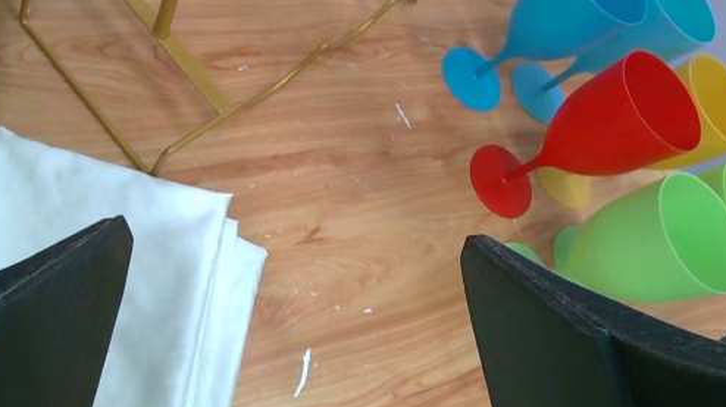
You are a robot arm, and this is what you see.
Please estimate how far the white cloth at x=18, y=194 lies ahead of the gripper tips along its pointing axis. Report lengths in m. 0.129m
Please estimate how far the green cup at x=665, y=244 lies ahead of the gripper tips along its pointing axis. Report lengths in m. 0.117m
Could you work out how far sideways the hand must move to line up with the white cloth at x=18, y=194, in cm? left by 17.4cm
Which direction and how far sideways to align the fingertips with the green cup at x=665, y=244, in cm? right by 23.0cm
